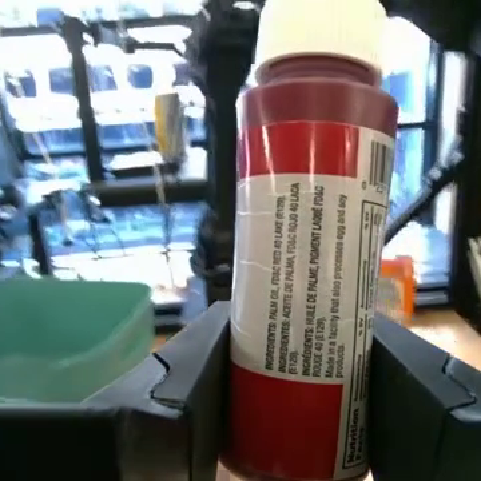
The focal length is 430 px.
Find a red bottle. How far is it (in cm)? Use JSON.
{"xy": [310, 241], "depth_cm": 7.8}
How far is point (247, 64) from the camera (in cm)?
50.6
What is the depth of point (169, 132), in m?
1.347
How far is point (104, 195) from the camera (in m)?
1.093
